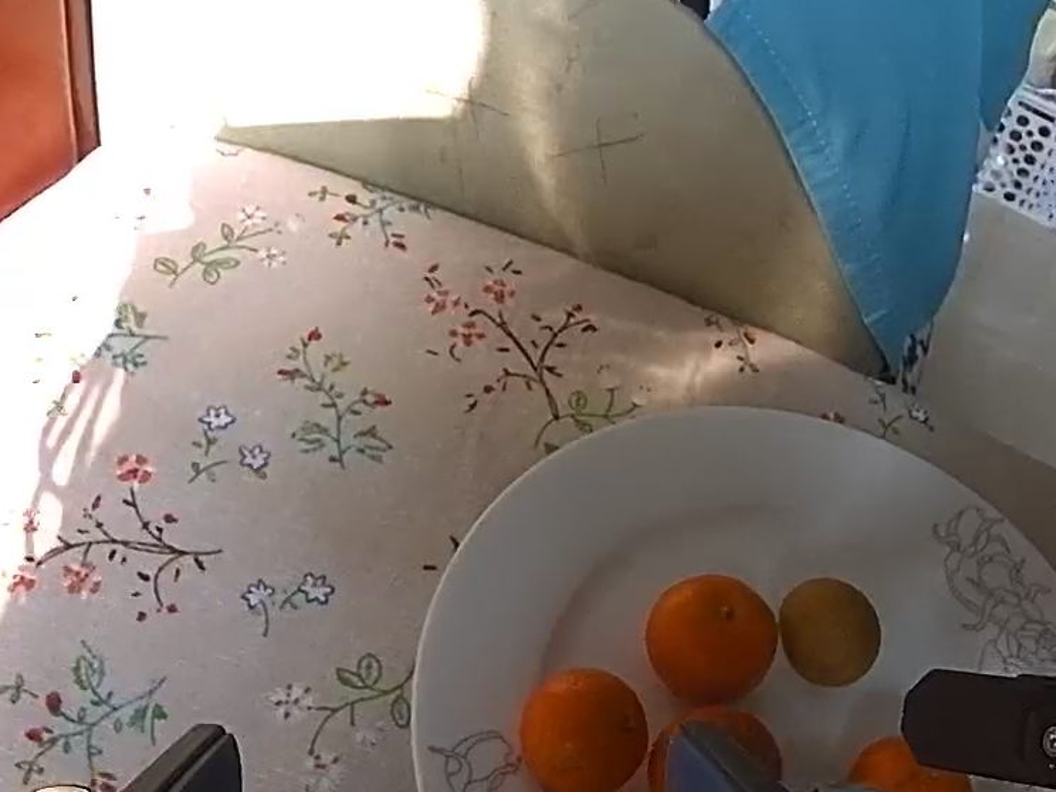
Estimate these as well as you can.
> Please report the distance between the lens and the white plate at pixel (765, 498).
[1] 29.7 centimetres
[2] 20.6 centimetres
[1]
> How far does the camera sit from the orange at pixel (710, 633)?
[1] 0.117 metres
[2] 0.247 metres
[2]
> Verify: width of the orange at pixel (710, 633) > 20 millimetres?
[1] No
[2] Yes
[2]
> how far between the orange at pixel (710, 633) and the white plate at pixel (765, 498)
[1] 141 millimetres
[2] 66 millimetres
[2]
